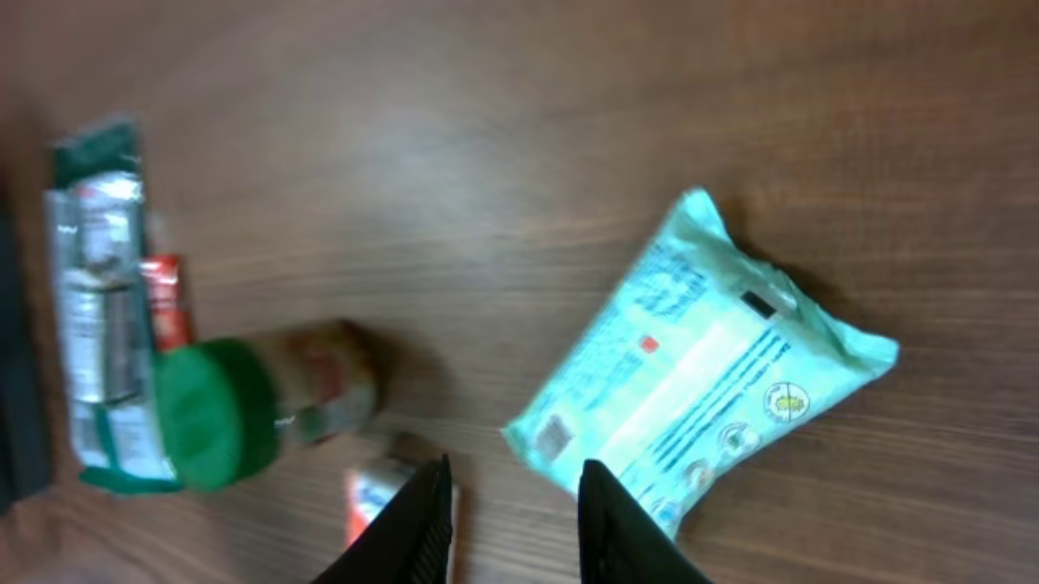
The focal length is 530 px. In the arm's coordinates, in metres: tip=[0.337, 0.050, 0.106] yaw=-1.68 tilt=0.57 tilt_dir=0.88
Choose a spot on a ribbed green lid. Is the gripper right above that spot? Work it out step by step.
Ribbed green lid: pixel (215, 388)
Going straight down, the gripper lands at: (651, 362)
Gap right in the image ≈ -0.170 m
Gap up in the image ≈ -0.023 m
Image right, in the arm's axes = (cos(yaw), sin(yaw)) = (cos(-1.68), sin(-1.68)) = (-0.109, -0.994)
Image up, in the arm's axes = (-sin(yaw), cos(yaw)) = (0.994, -0.109)
Move = gap right · image right + gap up · image up = -0.170 · (-0.109, -0.994) + (-0.023) · (0.994, -0.109) = (-0.004, 0.171) m
Goal = tip + move = (0.337, 0.050) + (-0.004, 0.171) = (0.333, 0.221) m
Length of the move = √((-0.004)² + 0.171²) = 0.171 m
Lined up (within 0.02 m)? 0.171 ≥ 0.02, so no
